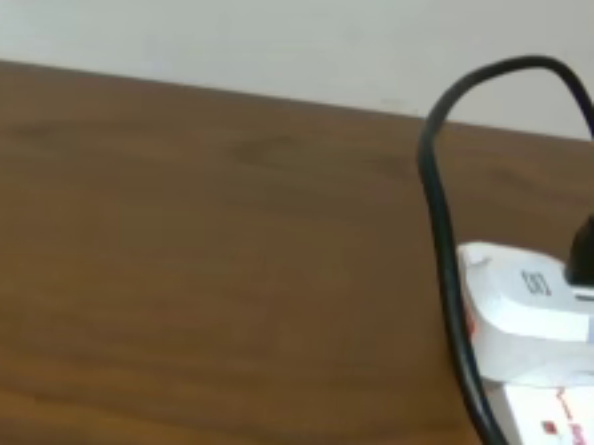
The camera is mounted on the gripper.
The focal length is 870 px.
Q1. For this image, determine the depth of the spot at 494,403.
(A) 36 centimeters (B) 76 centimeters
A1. (A) 36 centimeters

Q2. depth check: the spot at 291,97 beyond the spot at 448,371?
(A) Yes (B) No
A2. (A) Yes

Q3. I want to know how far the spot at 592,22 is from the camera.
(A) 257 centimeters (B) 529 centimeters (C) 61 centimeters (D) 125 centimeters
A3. (C) 61 centimeters

